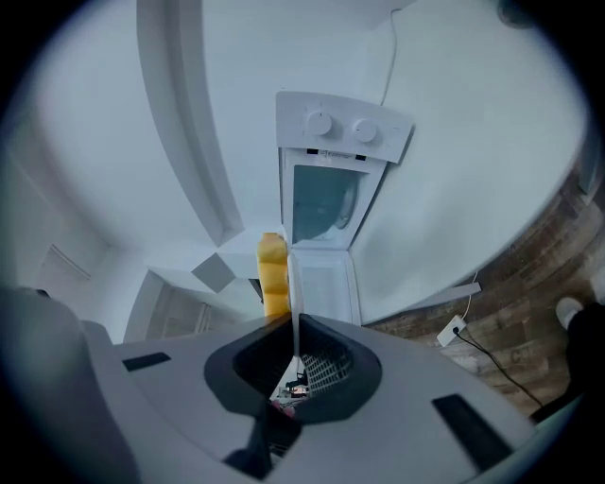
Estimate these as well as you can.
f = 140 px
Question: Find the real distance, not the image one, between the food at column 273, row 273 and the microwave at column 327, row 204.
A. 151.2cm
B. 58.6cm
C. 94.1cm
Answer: B.

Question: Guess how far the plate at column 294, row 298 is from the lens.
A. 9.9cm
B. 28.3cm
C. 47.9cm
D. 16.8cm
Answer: A.

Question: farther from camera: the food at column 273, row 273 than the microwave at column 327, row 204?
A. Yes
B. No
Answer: B.

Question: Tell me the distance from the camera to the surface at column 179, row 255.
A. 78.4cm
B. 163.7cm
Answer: A.

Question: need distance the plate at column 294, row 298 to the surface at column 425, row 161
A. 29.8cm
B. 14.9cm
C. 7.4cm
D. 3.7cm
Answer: A.

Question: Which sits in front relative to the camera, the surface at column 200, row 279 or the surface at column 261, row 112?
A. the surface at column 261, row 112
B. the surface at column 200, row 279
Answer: A.

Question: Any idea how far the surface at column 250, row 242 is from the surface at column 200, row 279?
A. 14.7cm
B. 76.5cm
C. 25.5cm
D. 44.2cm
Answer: D.

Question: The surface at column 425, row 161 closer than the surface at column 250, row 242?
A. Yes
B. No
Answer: A.

